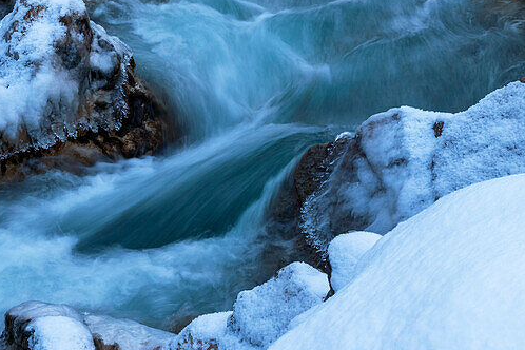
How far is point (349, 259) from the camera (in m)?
2.459
